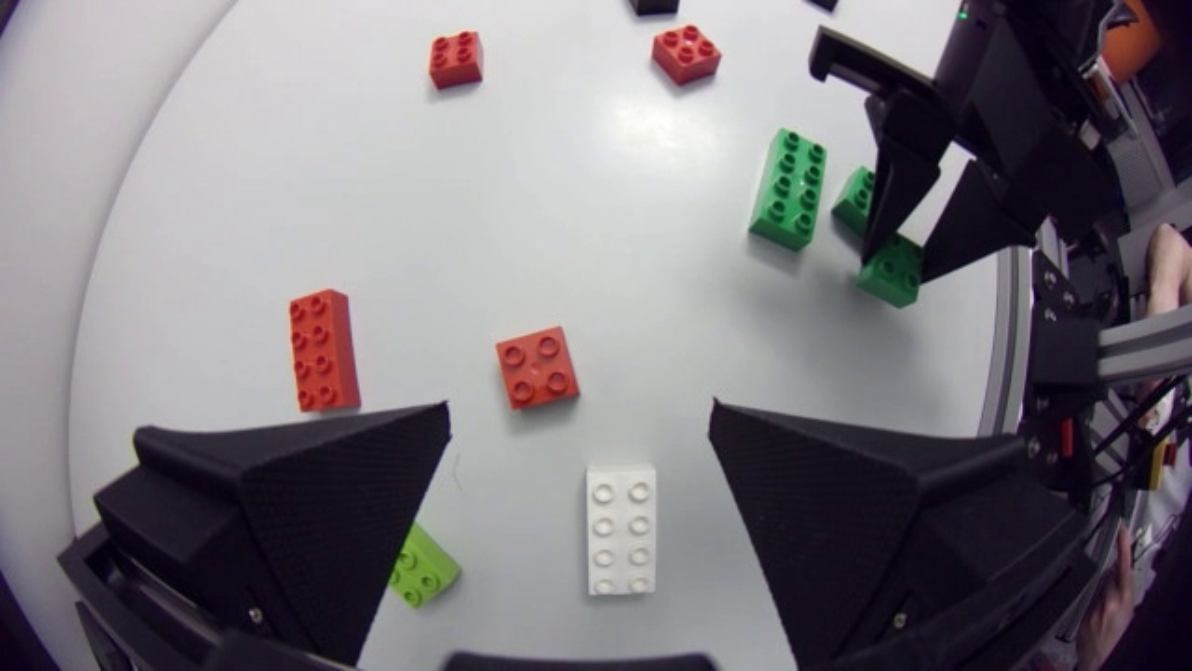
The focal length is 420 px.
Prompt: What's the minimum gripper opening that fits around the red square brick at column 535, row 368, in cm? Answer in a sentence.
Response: For the red square brick at column 535, row 368, the width is 3 cm.

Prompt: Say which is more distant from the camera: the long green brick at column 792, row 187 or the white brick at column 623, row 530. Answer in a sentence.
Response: Comparing the white brick at column 623, row 530 and the long green brick at column 792, row 187, the more distant object is the long green brick.

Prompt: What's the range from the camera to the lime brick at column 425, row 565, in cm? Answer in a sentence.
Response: The distance between the lens and the lime brick at column 425, row 565 is 17 cm.

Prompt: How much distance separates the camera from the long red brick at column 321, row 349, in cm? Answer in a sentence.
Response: The long red brick at column 321, row 349 sits 19 cm from the camera.

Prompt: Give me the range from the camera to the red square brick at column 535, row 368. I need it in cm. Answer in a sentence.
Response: The camera sees the red square brick at column 535, row 368 at a depth of 19 cm.

